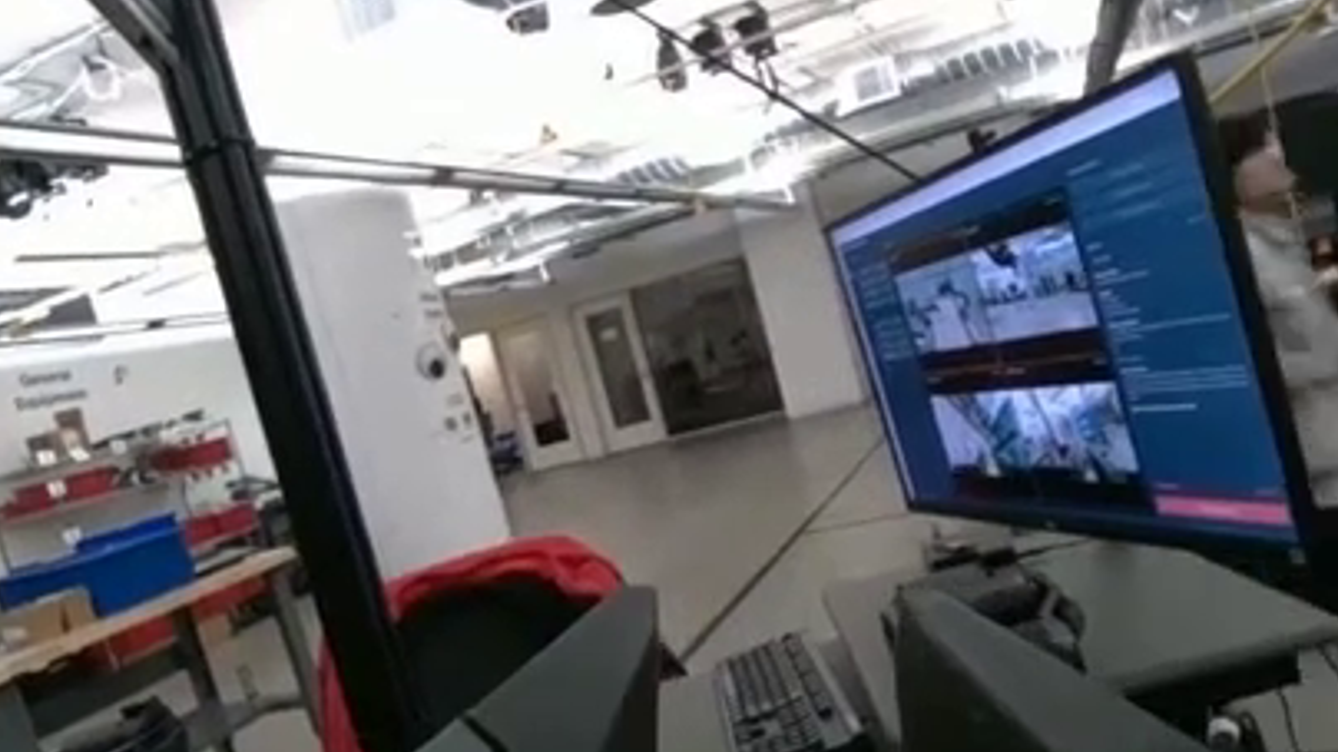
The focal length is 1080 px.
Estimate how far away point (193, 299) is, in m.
5.82
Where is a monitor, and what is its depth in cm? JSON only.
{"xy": [1048, 279], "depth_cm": 107.5}
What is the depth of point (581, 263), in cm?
584.7
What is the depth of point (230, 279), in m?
0.64
